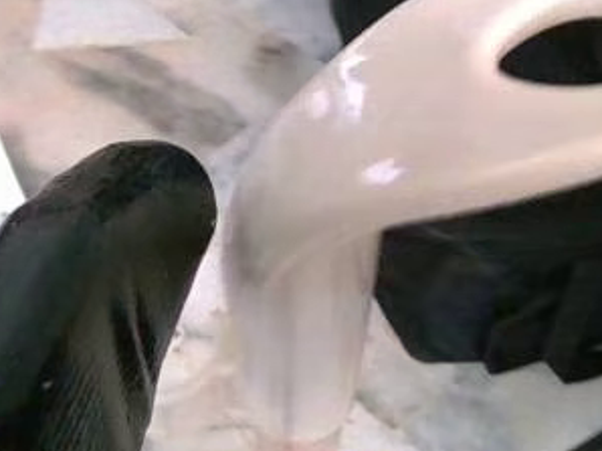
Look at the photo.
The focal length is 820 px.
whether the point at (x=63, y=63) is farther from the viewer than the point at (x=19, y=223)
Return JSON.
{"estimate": true}
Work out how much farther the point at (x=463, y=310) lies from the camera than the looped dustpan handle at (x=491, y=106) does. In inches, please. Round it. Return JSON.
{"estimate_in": 28}
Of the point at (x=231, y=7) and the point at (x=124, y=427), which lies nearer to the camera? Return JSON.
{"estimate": "point at (x=124, y=427)"}
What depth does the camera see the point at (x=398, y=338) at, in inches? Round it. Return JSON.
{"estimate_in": 35}
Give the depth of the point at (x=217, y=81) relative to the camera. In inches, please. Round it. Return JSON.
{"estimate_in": 43}
